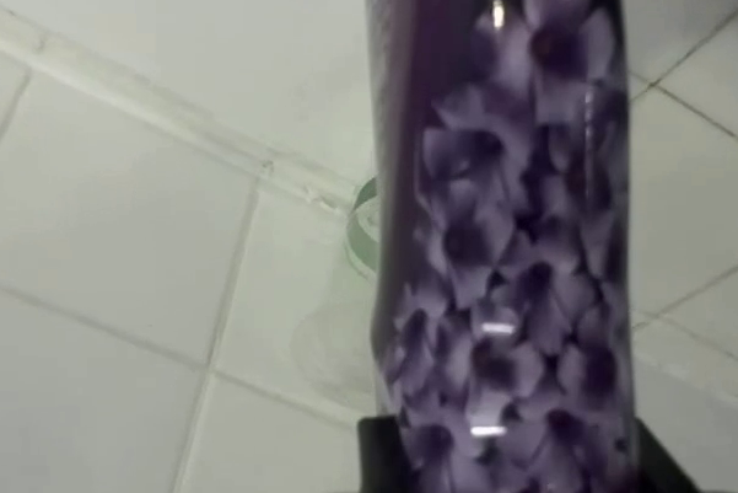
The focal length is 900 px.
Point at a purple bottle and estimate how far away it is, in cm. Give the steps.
Location: (499, 64)
Edges: (382, 267), (625, 261)
Size in the image = √((625 - 382)² + (267 - 261)²) = 243 px
Actual size ≈ 3.8 cm
Depth = focal length × actual size / size in the image = 900 × 3.8 / 243 = 14.1 cm
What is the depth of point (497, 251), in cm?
13.7
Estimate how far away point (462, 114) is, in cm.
13.6
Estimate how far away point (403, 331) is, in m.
0.147
